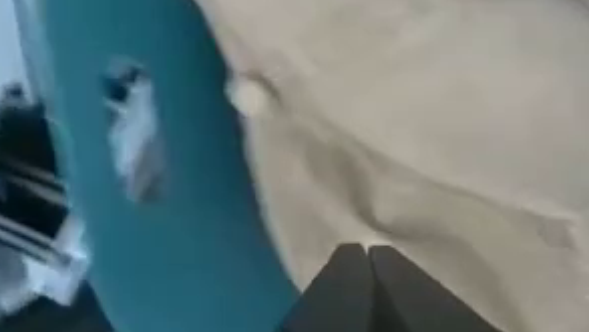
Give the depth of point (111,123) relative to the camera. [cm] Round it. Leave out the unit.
25
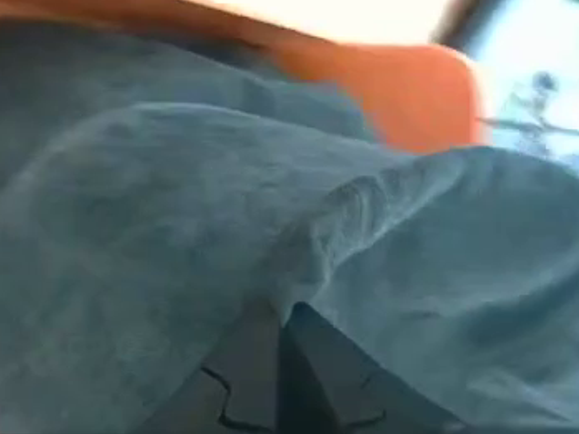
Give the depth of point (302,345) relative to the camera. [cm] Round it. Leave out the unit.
8
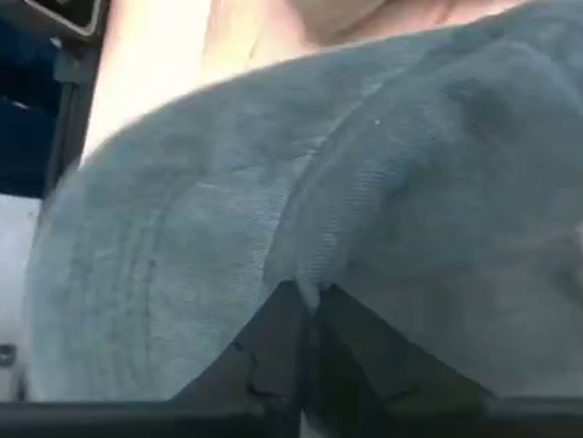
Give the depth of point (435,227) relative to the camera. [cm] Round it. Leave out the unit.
13
